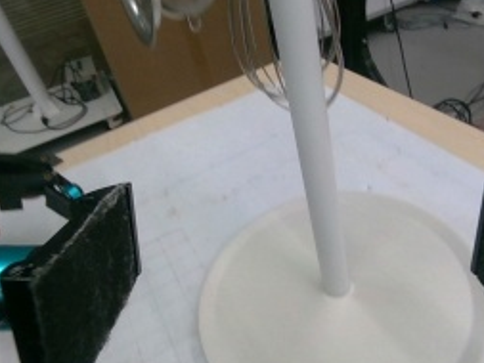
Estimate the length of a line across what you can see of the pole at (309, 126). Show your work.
Real span ≈ 1.9 cm
Opposite edges: (292, 130), (328, 123)
Apparent span = √((328 - 292)² + (130 - 123)²) = 37 px
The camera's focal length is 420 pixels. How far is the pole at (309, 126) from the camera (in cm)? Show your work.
Depth = focal length × real span / apparent span = 420 × 1.9 / 37 = 21.6 cm
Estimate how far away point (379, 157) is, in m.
0.423
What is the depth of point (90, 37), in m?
2.293
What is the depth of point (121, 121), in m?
2.013
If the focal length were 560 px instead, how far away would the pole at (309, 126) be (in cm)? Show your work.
Depth = focal length × real span / apparent span = 560 × 1.9 / 37 = 28.8 cm
